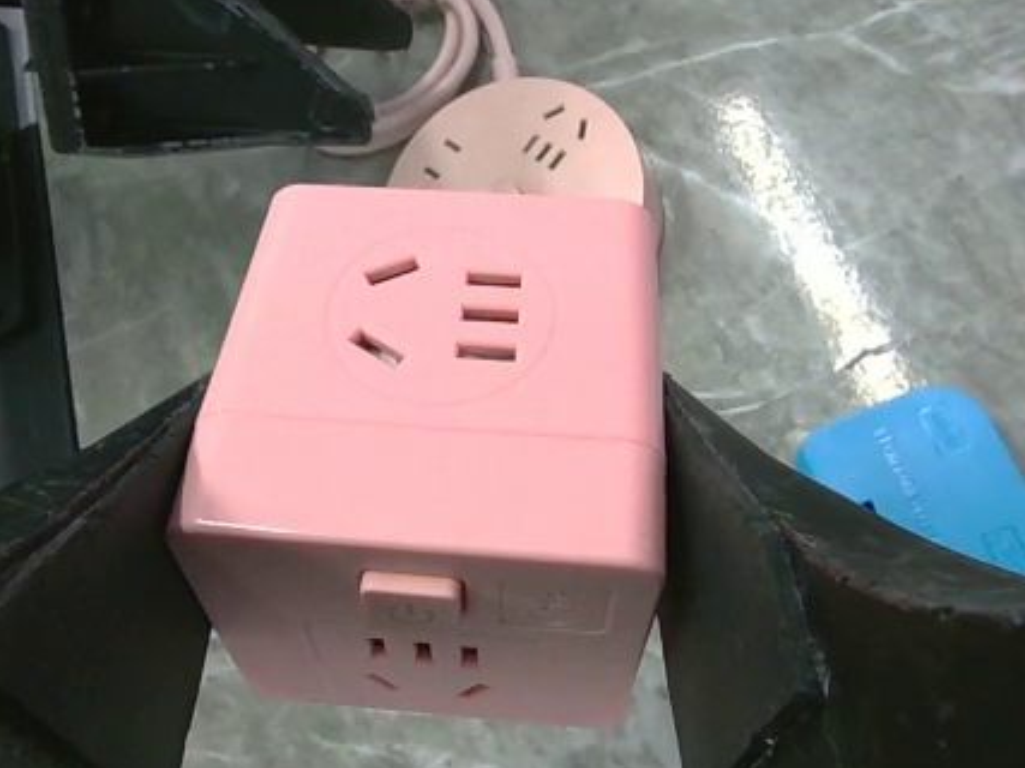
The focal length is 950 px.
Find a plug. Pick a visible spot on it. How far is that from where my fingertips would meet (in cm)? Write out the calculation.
Where the fingertips would meet: at (435, 395), depth ~ 14.9 cm
Plug: at (416, 524), depth ~ 10.6 cm
Forward = object depth - fingertip depth = 10.6 - 14.9 = -4.3 cm
Right of the fingertips ~ -0.1 cm
Down from the fingertips ~ 0.9 cm
Distance = sqrt(forward**2 + right**2 + down**2) = sqrt((-4.3)**2 + (-0.1)**2 + 0.9**2) = 4.4 cm
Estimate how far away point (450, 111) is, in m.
0.359
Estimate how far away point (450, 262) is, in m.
0.131
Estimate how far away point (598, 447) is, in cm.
11.1
